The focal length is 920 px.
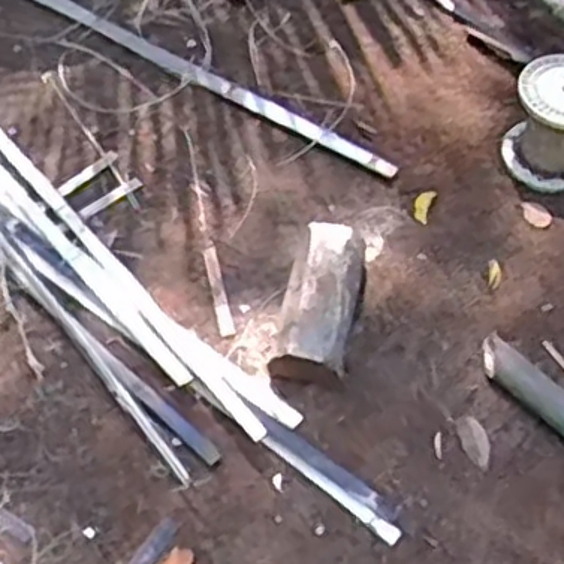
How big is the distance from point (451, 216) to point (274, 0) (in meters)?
0.734

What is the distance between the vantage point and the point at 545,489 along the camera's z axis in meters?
1.536

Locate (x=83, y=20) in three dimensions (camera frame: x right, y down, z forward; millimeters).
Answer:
(-456, -604, 2206)

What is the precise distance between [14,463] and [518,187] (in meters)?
1.110

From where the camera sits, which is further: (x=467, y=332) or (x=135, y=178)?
(x=135, y=178)

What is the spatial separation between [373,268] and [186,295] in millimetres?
365

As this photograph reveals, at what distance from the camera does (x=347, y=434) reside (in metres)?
1.608

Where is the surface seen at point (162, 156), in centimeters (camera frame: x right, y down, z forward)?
(-25.0, -26.4, 199.0)

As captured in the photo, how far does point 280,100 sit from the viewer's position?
6.682 feet

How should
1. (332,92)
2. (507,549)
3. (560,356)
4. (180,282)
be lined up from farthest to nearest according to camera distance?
(332,92)
(180,282)
(560,356)
(507,549)

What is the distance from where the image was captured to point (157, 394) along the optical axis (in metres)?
1.648

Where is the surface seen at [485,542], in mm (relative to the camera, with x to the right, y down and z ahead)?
(338, 434, 1499)

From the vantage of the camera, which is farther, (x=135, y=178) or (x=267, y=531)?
(x=135, y=178)

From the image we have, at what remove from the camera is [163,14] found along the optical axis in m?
2.191

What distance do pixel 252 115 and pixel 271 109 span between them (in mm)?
44

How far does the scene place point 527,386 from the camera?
1616mm

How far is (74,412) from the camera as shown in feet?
5.468

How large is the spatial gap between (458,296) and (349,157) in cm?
39.5

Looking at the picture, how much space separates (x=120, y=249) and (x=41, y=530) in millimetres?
569

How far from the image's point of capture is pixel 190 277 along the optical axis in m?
1.813

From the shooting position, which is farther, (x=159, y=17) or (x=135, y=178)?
(x=159, y=17)

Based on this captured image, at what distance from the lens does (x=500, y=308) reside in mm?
1737

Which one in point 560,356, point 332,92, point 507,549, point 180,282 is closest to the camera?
point 507,549
